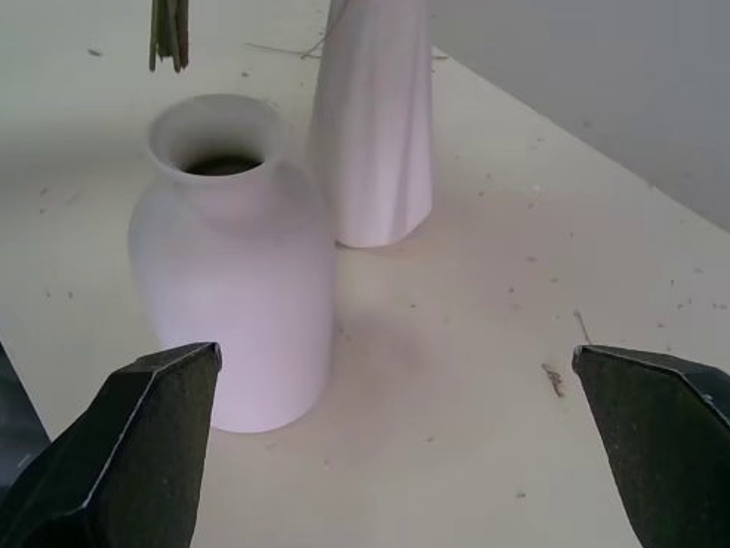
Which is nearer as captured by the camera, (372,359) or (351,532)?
(351,532)

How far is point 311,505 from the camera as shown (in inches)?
9.70

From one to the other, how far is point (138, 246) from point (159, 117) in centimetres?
4.5

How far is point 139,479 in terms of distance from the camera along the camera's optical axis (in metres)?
0.07

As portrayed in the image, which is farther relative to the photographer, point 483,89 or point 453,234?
point 483,89

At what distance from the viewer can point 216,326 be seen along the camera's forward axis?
21.1cm

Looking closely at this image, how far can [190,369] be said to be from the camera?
88 millimetres

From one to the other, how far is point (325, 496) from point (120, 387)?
0.644 feet

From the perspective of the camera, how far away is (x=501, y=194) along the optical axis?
400 millimetres

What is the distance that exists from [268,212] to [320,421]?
0.401ft

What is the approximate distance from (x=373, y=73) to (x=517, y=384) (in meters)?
0.17

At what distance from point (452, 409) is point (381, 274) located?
93mm

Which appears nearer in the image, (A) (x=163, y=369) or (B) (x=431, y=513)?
(A) (x=163, y=369)

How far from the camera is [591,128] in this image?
18.31 inches

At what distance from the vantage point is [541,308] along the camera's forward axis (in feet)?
1.10

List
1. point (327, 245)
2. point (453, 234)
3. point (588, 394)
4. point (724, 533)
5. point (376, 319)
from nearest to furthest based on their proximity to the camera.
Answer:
point (724, 533) < point (588, 394) < point (327, 245) < point (376, 319) < point (453, 234)

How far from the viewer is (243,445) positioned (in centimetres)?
26.3

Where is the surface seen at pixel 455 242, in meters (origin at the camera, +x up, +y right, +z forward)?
(0.020, 0.056, 0.366)

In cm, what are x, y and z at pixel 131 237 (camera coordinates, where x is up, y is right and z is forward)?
(1.3, -8.5, 21.0)

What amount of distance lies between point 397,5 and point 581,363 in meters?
0.21

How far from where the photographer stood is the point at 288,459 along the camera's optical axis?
0.26 metres

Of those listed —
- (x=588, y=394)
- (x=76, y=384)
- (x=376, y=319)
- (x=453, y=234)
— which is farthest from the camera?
(x=453, y=234)

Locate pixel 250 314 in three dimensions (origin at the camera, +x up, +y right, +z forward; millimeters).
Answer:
(-15, -41, 209)
